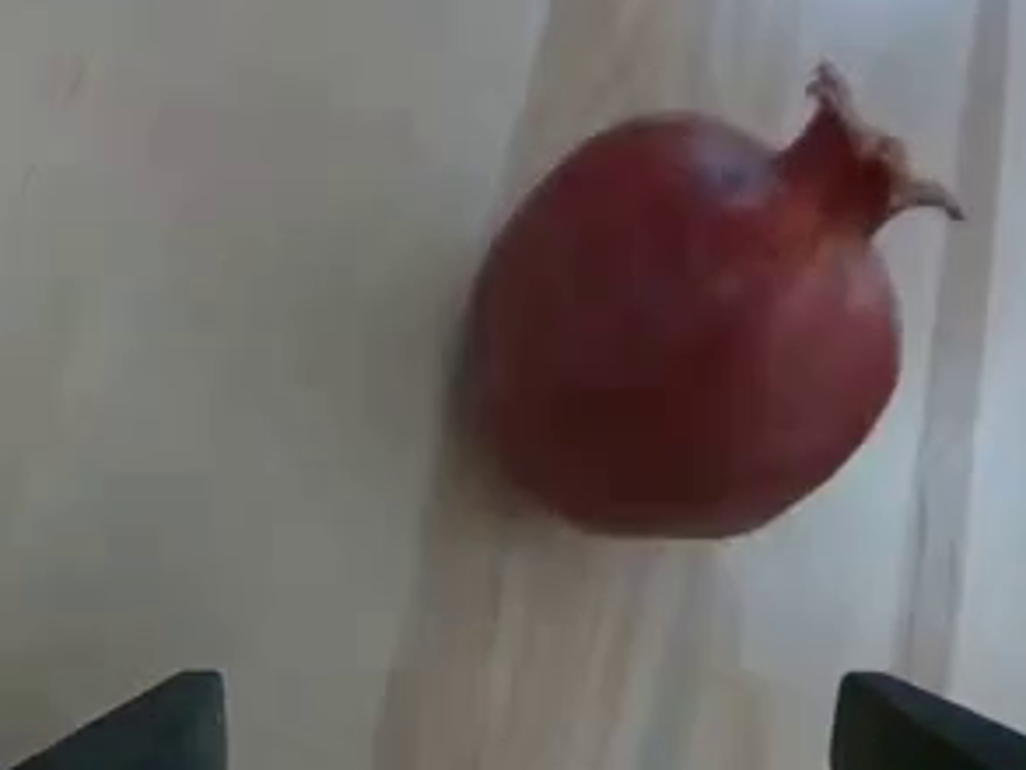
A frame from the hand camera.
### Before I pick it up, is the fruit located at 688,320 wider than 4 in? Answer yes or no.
no

